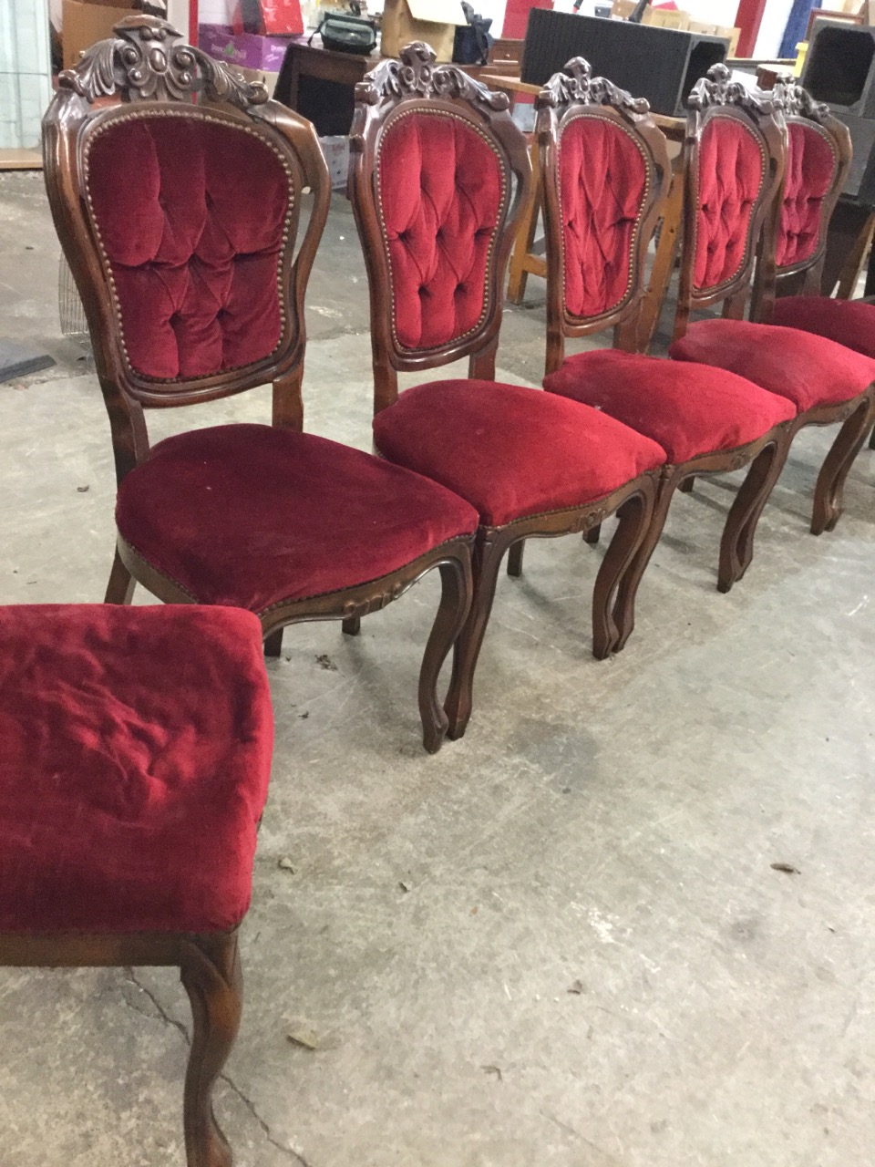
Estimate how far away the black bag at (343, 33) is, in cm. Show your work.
Opposite edges: (316, 29), (376, 38)
Real size: about 30.2 cm
Size in the image = sqrt((376 - 316)^2 + (38 - 29)^2) = 61 px
Focal length: about 950 px
Depth = focal length * real size / size in the image = 950 * 30.2 / 61 = 470.3 cm
